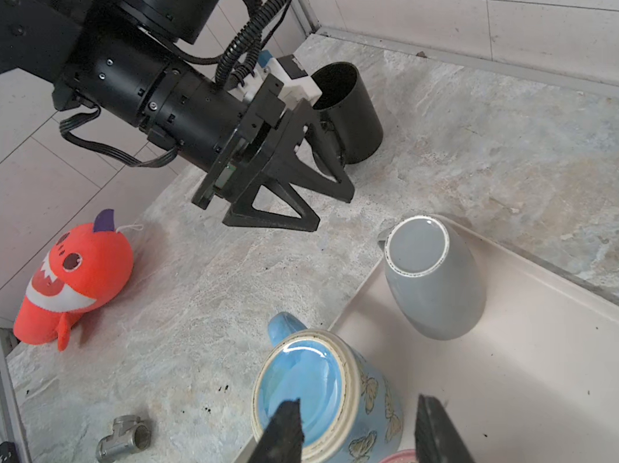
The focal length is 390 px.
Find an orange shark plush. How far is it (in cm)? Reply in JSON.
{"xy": [77, 274], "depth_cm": 49.2}
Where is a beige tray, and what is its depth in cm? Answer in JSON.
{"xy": [574, 366], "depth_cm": 31.5}
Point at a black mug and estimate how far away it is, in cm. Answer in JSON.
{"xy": [350, 111], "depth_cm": 47.0}
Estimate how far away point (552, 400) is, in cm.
30.8
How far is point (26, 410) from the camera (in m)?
0.511
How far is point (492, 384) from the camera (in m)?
0.330
